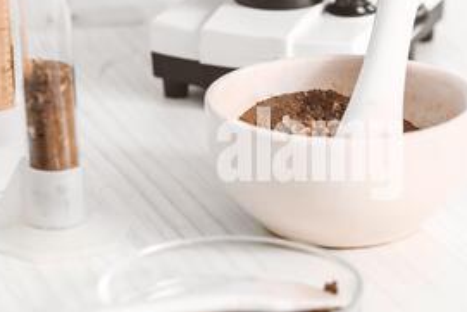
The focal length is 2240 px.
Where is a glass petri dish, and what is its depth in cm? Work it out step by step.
Position in the image: (216, 271)
Edges: (105, 302), (357, 305)
Size in pixels = √((357 - 105)² + (305 - 302)²) = 252 px
Physical size ≈ 9.6 cm
Distance = focal length × physical size / size in pixels = 2240 × 9.6 / 252 = 85.3 cm
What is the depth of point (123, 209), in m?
0.966
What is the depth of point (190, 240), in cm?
91.3
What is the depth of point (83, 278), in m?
0.908
